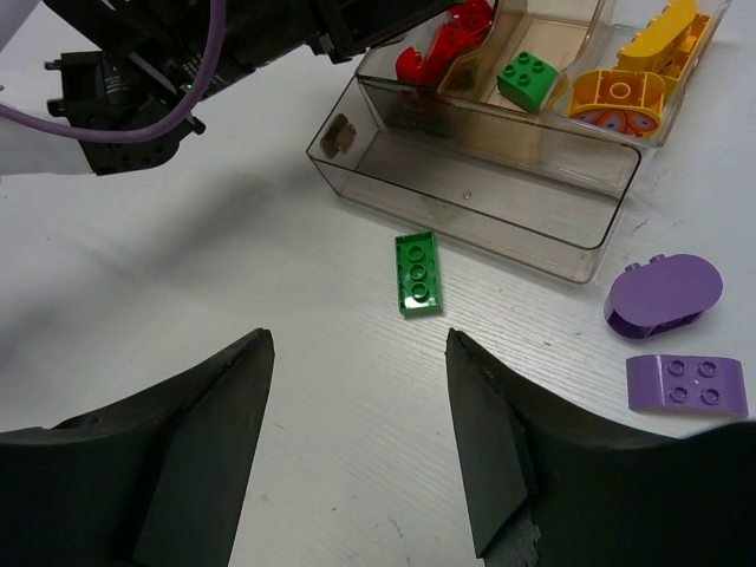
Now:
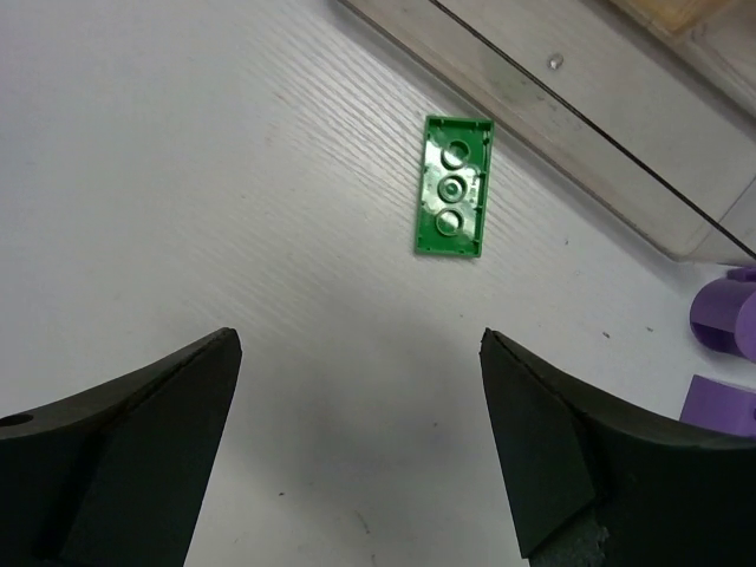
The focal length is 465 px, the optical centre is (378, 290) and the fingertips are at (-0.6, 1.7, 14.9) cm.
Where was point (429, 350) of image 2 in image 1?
[423, 378]
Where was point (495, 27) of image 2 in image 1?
[429, 188]
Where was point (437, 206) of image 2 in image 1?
[409, 284]
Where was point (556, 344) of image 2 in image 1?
[512, 357]
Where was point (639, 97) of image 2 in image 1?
[523, 199]
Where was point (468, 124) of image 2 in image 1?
[419, 235]
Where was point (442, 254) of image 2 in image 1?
[418, 310]
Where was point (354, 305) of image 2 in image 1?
[371, 357]
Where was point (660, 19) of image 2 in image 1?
[522, 160]
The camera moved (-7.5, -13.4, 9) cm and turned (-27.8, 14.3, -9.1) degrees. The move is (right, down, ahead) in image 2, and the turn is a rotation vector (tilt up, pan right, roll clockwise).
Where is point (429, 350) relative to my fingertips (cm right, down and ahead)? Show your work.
Same point in image 1: (423, 378)
Lens distortion: small
Without the rotation = (423, 378) rotated by (27.8, -14.3, 9.1) degrees = (308, 143)
Shift in y = 143 - 350 = -207 px
Pixels from centre = 143 - 290 = -147 px
Depth = (focal length * move down - pixels from centre * move ahead) / shift = (465 * (-13.4) - (-147) * 9) / (-207) = (-6231 - (-1323)) / (-207) = -4908 / (-207) = 23.7 cm
Right of the camera = (x - centre x) * depth / focal length = (429 - 378) * 23.7 / 465 = 2.6 cm
Down from the camera = (y - centre y) * depth / focal length = (350 - 290) * 23.7 / 465 = 3.1 cm
From the fingertips = (right, down, depth) - fingertips = (2.6, 3.1, 23.7) - (-0.6, 1.7, 14.9) = (3.2, 1.4, 8.8) cm
If I closed now, would that point be between the fingertips? no
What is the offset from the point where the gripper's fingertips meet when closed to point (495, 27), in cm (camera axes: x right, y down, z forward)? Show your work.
Same point in image 1: (429, 188)
Lens distortion: small
Without the rotation = (429, 188) rotated by (27.8, -14.3, 9.1) degrees = (350, -99)
Shift in x = 350 - 495 = -145 px
Pixels from centre = 350 - 378 = -28 px
Depth = (focal length * move right - pixels from centre * move ahead) / shift = (465 * (-7.5) - (-28) * 9) / (-145) = (-3487.5 - (-252)) / (-145) = -3235.5 / (-145) = 22.3 cm
Right of the camera ≈ 5.7 cm
Down from the camera ≈ -12.8 cm
From the fingertips = (right, down, depth) - fingertips = (5.7, -12.8, 22.3) - (-0.6, 1.7, 14.9) = (6.3, -14.5, 7.4) cm
If I closed now, would that point be between the fingertips? no
